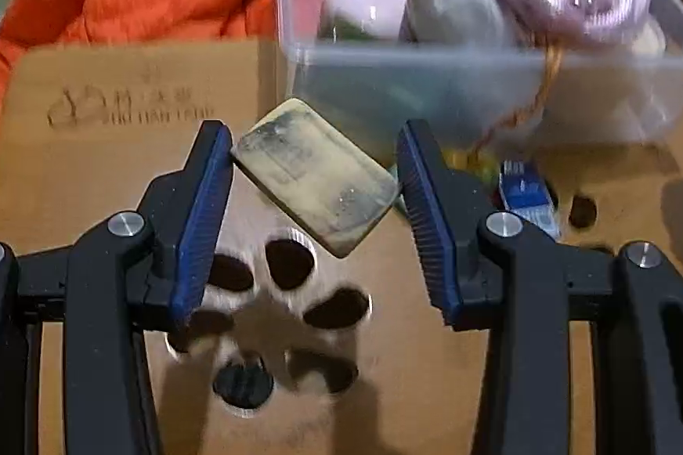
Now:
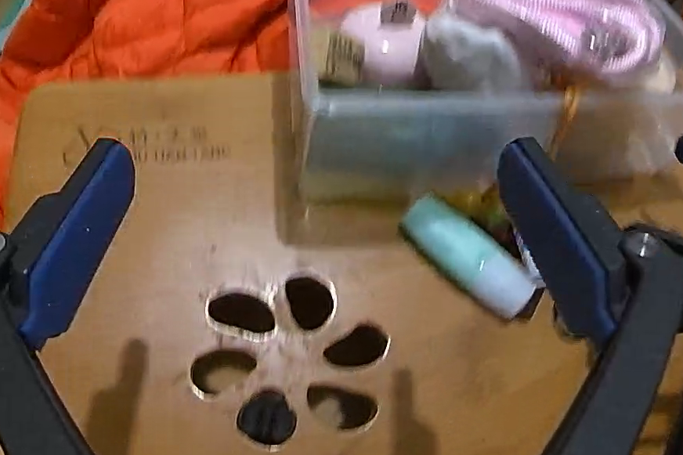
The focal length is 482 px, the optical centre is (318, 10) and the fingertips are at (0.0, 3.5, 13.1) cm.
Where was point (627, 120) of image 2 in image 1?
[614, 84]
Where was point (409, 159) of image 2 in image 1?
[392, 116]
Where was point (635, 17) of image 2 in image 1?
out of view
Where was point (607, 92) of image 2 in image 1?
[591, 51]
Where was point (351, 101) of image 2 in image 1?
[330, 51]
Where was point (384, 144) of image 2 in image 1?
[366, 100]
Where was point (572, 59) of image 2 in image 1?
[556, 14]
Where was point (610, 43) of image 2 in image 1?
[594, 0]
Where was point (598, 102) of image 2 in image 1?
[582, 61]
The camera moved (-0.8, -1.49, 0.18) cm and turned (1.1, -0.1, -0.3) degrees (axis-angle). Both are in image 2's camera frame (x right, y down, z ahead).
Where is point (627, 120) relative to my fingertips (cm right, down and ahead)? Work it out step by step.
In image 1: (614, 84)
Lens distortion: too large to triangulate
Depth ≈ 20.0 cm
Right of the camera ≈ 15.5 cm
Down from the camera ≈ 5.5 cm
From the fingertips = (right, down, depth) − fingertips = (15.5, 5.5, 20.0) − (0.0, 3.5, 13.1) = (15.5, 2.0, 6.9) cm
Between the fingers? no
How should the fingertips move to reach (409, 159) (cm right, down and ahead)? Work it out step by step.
In image 1: (392, 116)
Lens distortion: too large to triangulate
Depth ≈ 19.5 cm
Right of the camera ≈ 3.9 cm
Down from the camera ≈ 6.3 cm
From the fingertips = (right, down, depth) − fingertips = (3.9, 6.3, 19.5) − (0.0, 3.5, 13.1) = (3.9, 2.8, 6.4) cm
Between the fingers? no
